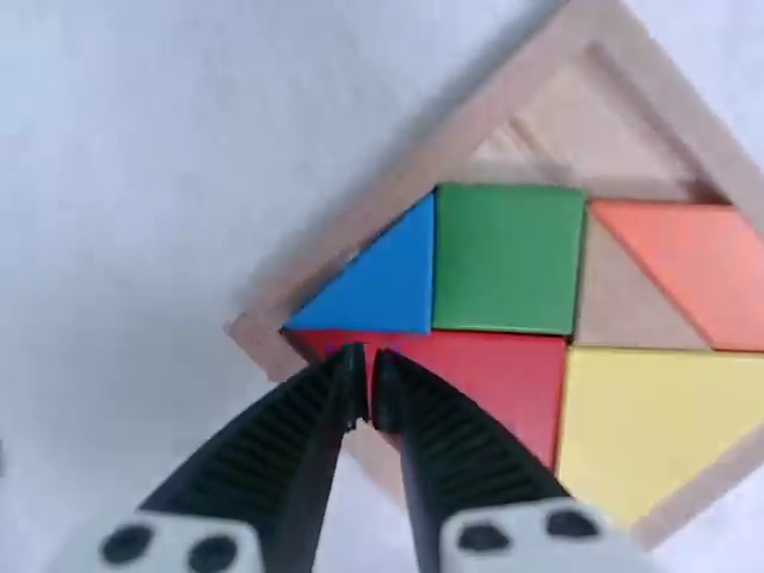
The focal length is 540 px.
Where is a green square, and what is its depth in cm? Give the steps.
Location: (507, 241)
Opposite edges: (503, 329), (511, 186)
Apparent size = sqrt((511 - 503)**2 + (329 - 186)**2) = 143 px
Physical size ~ 3.4 cm
Depth = focal length * physical size / apparent size = 540 * 3.4 / 143 = 12.8 cm
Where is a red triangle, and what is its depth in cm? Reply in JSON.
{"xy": [510, 373], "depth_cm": 13.2}
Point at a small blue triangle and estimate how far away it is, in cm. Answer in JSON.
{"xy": [383, 291], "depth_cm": 12.9}
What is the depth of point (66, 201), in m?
0.136
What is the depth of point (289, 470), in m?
0.089
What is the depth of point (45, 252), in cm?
13.8
